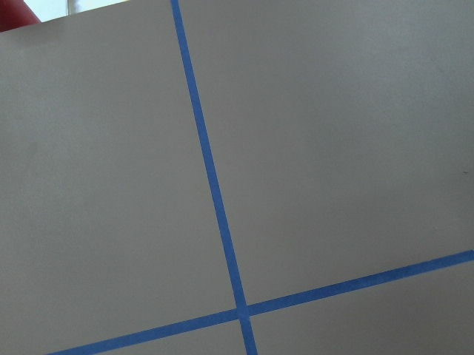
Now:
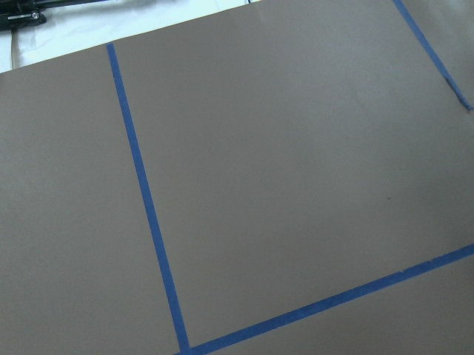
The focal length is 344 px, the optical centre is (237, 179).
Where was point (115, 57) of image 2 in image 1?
[177, 4]
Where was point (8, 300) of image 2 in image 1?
[68, 244]
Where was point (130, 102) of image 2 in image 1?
[192, 53]
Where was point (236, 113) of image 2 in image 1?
[303, 70]
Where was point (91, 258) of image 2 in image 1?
[149, 210]
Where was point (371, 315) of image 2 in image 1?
[438, 291]
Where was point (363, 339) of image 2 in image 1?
[427, 314]
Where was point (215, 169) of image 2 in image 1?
[279, 129]
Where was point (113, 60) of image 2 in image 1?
[175, 7]
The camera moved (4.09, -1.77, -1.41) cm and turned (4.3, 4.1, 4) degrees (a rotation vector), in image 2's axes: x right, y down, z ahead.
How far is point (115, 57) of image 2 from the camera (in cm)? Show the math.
Same point in image 1: (177, 4)
Lens distortion: small
Without the rotation = (177, 4) rotated by (-4.3, -4.1, -4) degrees = (143, 38)
Disparity in x = 143 − 115 = 28 px
Pixels from centre = 143 − 237 = -94 px
Depth = (focal length × move right − pixels from centre × move ahead) ÷ disparity = (344 × 4.09 − (-94) × (-1.41)) ÷ 28 = (1406.96 − 132.54) ÷ 28 = 1274.42 ÷ 28 = 45.5 cm
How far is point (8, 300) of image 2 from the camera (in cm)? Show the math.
Same point in image 1: (68, 244)
Lens distortion: small
Without the rotation = (68, 244) rotated by (-4.3, -4.1, -4) degrees = (39, 288)
Disparity in x = 39 − 8 = 31 px
Pixels from centre = 39 − 237 = -198 px
Depth = (focal length × move right − pixels from centre × move ahead) ÷ disparity = (344 × 4.09 − (-198) × (-1.41)) ÷ 31 = (1406.96 − 279.18) ÷ 31 = 1127.78 ÷ 31 = 36.4 cm
